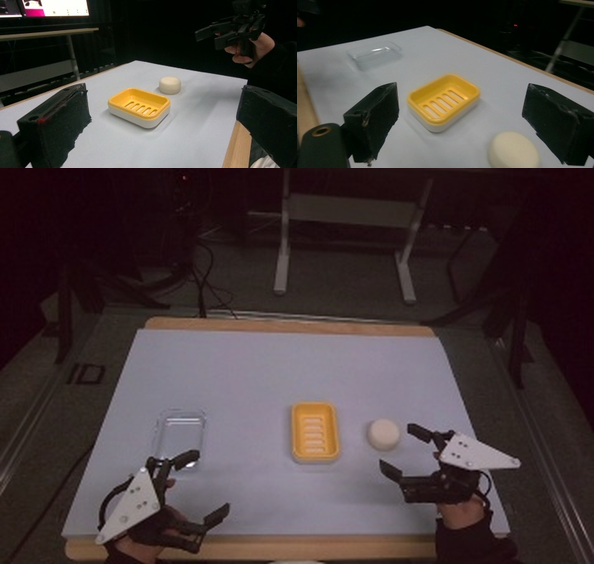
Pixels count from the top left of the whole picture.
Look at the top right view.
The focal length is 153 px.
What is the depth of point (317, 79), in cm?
36.6
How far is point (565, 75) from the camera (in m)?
1.498
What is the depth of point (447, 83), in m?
0.344
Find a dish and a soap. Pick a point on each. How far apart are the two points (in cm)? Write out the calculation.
Dish: at (444, 100), depth ≈ 31.6 cm
Soap: at (512, 153), depth ≈ 19.8 cm
Offset across the image ≈ 10.7 cm
Depth offset = 31.6 − 19.8 = 11.8 cm
Total distance = √(offset across the image² + depth offset²) = √(10.7² + 11.8²) = 15.9 cm
